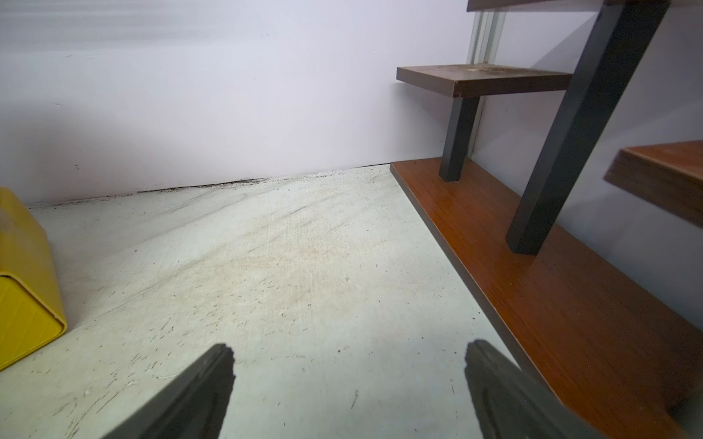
Camera-to-spot at [405, 289] range in mm? Answer in JSON.
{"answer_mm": 256}
Which one is deeper in the image, the spot at [444, 244] or the spot at [374, 152]? Answer in JSON.
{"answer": "spot at [374, 152]"}
How big is the depth gap between the spot at [182, 154] and the spot at [147, 51] in mm? Answer in JSON.
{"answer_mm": 74}
How far off is the spot at [265, 45] from whoever took this picture in mm? Answer in JSON.
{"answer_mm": 354}
Could you estimate how far the spot at [216, 140] is from the camera in mm? Answer in JSON.
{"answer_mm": 405}
